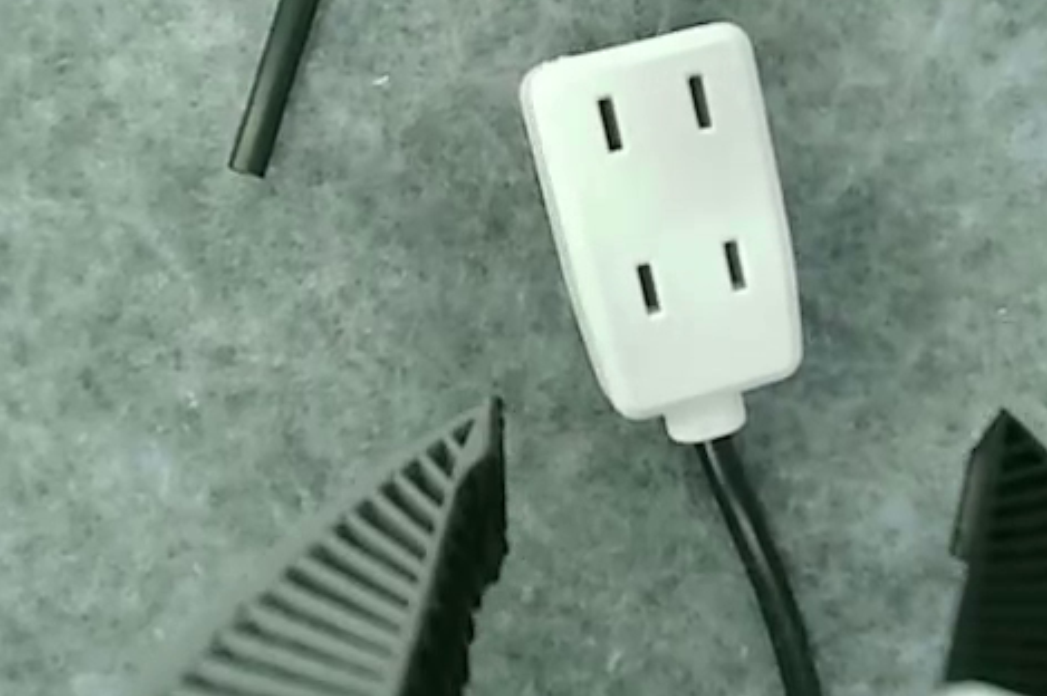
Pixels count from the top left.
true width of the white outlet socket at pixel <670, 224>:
0.031 meters.
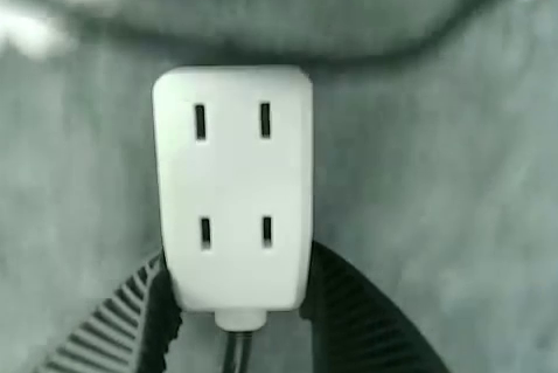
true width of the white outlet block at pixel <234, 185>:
0.030 meters.
